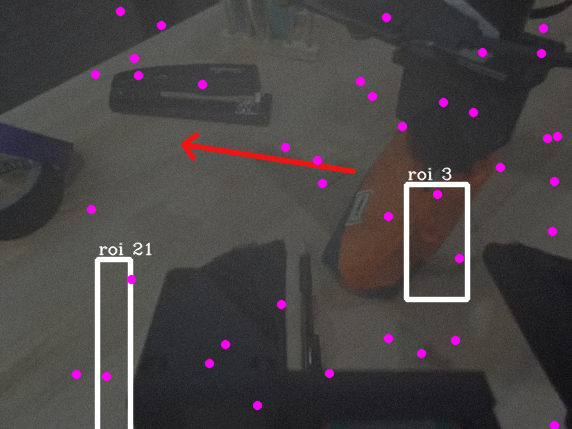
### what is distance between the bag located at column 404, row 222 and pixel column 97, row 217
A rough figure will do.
The distance is about 299 millimeters.

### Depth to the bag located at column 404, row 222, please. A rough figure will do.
Its depth is about 336 millimeters.

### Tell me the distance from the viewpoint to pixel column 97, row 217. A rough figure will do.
About 436 millimeters from the camera.

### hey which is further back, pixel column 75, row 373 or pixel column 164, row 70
Pixel column 164, row 70, by depth.

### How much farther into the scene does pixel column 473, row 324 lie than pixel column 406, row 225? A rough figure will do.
Something like 51 millimeters.

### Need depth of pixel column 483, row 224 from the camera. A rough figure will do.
Approximately 437 millimeters.

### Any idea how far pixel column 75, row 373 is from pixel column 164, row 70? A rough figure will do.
It's about 306 millimeters.

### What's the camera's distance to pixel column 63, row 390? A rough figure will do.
Approximately 357 millimeters.

